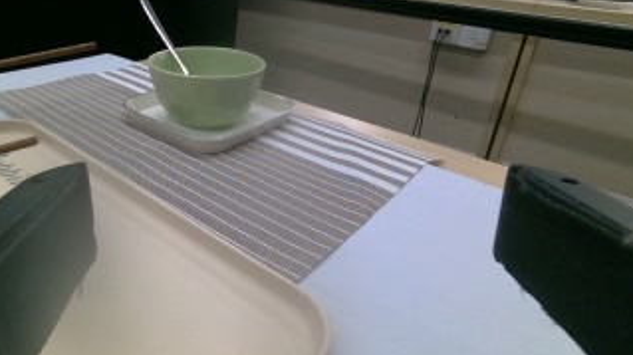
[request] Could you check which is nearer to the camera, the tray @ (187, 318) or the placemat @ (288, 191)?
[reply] the tray
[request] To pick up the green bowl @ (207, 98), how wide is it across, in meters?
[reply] roughly 0.101 meters
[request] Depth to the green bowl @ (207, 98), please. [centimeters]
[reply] roughly 40.9 centimeters
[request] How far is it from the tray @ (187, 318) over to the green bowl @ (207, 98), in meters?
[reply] roughly 0.228 meters
